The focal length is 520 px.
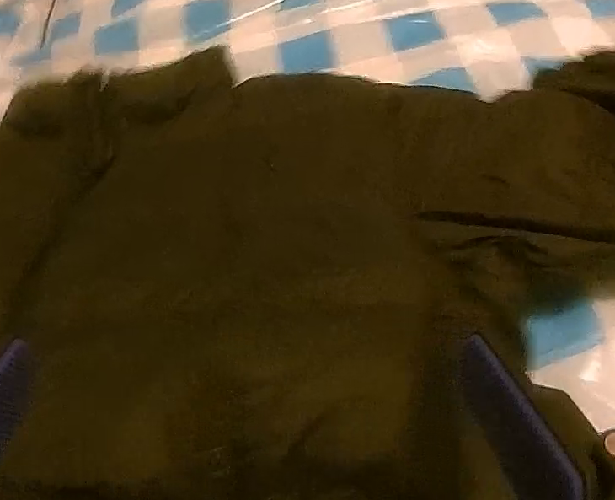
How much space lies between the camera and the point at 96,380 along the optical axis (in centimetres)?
23.0

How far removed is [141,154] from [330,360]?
0.932ft

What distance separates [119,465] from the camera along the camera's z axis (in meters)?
0.200

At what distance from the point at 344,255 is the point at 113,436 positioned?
5.81 inches

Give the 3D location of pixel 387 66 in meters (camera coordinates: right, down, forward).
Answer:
(0.081, -0.176, 0.480)

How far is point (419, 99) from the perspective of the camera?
1.278 feet

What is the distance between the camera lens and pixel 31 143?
44.6 cm

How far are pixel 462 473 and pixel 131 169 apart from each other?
1.121 feet

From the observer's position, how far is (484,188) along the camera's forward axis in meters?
0.293

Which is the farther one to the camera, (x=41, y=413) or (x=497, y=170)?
(x=497, y=170)

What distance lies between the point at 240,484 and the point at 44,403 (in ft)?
0.335

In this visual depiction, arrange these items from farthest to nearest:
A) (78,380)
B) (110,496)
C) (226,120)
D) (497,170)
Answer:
(226,120)
(497,170)
(78,380)
(110,496)

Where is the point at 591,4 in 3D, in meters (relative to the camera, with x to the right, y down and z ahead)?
(0.338, -0.267, 0.484)

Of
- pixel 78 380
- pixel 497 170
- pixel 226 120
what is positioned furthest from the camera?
pixel 226 120

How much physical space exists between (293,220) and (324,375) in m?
0.115

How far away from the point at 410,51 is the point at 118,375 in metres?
0.409

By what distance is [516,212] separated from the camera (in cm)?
26.6

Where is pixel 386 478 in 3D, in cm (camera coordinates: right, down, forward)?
(3.6, 9.9, 20.7)

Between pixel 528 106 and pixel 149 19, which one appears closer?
pixel 528 106

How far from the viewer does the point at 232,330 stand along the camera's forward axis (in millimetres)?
243

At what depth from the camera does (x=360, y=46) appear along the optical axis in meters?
0.506

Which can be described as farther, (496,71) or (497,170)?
(496,71)

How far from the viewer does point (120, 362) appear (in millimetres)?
238
